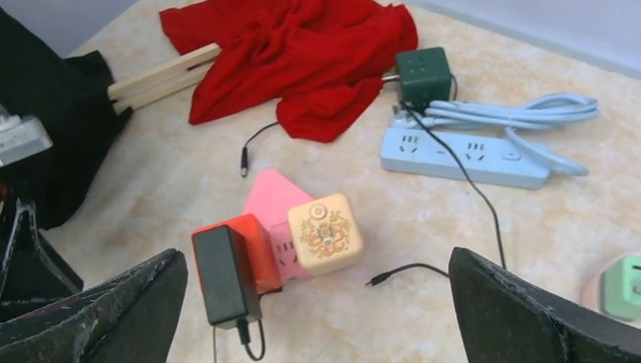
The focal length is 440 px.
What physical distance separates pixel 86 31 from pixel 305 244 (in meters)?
0.620

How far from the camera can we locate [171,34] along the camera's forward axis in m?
0.674

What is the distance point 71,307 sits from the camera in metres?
0.096

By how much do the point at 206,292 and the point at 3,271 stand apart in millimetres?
146

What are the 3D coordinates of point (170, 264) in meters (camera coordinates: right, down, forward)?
(-0.046, 0.025, 0.134)

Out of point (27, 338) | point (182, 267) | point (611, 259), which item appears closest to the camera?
point (27, 338)

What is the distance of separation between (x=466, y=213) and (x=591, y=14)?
30.7 centimetres

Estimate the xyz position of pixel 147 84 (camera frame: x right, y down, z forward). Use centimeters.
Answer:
(-23.2, -13.0, 59.8)

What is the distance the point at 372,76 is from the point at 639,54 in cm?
32.5

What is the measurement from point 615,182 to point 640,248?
7.6cm

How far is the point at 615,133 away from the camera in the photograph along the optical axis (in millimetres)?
482

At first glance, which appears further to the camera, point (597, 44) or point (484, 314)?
point (597, 44)

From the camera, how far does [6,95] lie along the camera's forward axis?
0.447 metres

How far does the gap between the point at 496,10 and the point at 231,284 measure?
1.728ft

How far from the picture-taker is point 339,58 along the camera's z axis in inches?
21.20

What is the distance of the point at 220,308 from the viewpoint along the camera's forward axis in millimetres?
312

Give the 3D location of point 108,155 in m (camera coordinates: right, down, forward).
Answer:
(-0.276, -0.033, 0.576)

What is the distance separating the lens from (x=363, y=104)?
1.797 ft

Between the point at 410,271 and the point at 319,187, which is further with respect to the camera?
the point at 319,187

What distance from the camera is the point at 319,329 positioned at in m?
0.415

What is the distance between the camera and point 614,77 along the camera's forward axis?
522mm

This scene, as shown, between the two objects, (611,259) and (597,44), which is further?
(597,44)

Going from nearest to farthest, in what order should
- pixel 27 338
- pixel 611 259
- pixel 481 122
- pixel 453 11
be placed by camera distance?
1. pixel 27 338
2. pixel 611 259
3. pixel 481 122
4. pixel 453 11
